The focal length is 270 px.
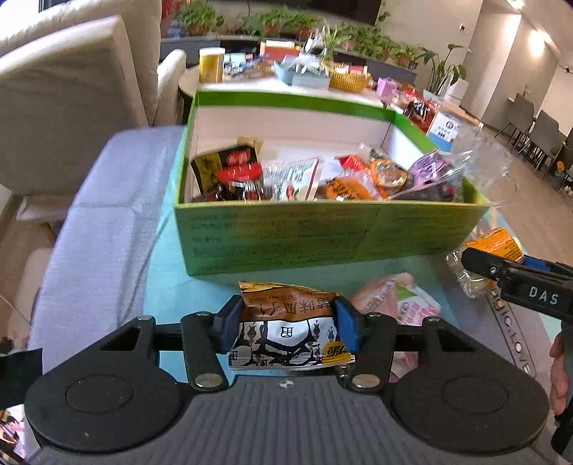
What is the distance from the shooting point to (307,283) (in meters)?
0.20

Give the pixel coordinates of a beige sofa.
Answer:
(71, 89)

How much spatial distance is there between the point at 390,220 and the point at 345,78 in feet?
2.88

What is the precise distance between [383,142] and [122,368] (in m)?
0.41

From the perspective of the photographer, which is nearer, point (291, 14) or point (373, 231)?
point (373, 231)

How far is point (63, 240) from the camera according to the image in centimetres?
18.0

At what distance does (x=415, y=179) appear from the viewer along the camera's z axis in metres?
0.23

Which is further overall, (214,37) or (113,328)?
(214,37)

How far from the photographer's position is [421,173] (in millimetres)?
224

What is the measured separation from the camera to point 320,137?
0.34 meters

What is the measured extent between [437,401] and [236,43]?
7.673 feet

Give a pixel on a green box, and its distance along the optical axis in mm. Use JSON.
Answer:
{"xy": [322, 236], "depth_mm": 181}

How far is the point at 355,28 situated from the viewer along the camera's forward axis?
182.0 cm

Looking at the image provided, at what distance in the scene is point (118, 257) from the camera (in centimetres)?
18.3

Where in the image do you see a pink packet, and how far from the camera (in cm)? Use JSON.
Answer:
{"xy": [404, 300], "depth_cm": 16.8}

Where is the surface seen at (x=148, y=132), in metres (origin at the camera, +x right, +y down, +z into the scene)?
(-0.185, -0.147, 0.308)

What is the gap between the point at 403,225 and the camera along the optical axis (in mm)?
192

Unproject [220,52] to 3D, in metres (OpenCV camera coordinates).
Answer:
(-0.206, -0.592, 0.675)

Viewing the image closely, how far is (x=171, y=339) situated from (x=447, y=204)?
0.21 metres

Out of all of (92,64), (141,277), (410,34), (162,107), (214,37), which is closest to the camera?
(141,277)
